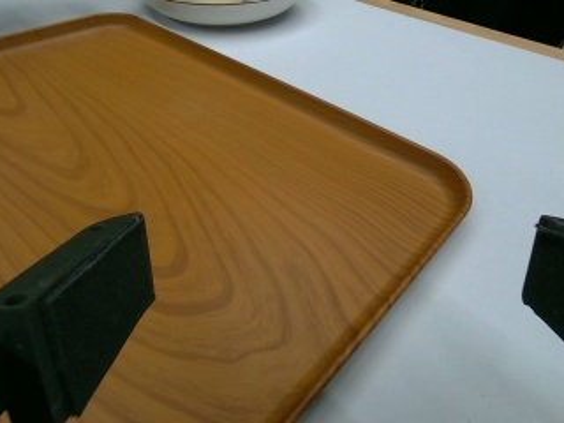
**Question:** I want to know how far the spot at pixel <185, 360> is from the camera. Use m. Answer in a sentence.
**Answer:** The distance from the camera to the spot at pixel <185, 360> is 0.160 m.

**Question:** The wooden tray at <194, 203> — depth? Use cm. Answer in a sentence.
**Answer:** The wooden tray at <194, 203> sits 21.9 cm from the camera.

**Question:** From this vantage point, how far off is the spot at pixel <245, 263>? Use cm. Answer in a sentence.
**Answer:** The spot at pixel <245, 263> sits 19.2 cm from the camera.

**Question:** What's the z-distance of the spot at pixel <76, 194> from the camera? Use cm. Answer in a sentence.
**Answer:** From the viewpoint of this photo, the spot at pixel <76, 194> is 22.4 cm away.

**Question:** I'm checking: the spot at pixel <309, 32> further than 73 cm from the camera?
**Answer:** no

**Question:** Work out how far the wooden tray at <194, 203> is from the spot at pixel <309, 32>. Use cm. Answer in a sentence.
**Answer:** The actual distance between the wooden tray at <194, 203> and the spot at pixel <309, 32> is close to 24.2 cm.

